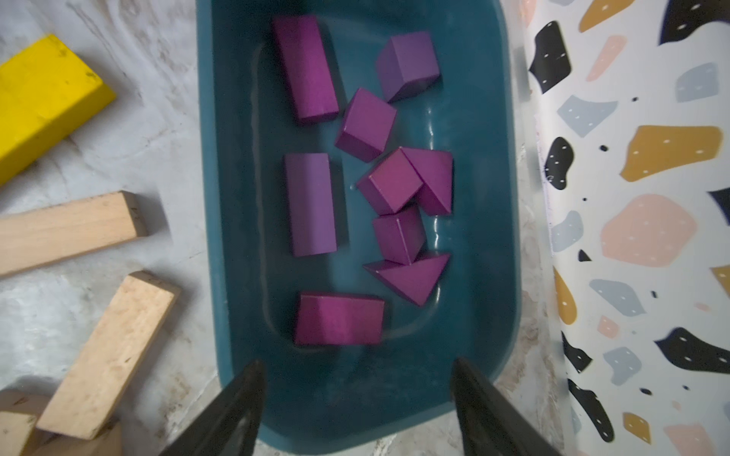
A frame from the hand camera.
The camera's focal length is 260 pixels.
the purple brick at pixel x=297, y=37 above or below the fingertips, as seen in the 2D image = above
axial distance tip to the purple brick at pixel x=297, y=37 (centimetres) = 13.0
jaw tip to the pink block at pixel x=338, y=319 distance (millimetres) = 74
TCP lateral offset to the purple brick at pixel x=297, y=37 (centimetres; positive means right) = -4.1
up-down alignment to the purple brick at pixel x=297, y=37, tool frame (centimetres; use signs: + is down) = -11.5
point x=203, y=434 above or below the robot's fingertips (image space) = below
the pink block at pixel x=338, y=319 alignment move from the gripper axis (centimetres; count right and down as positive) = -1.5, 3.8
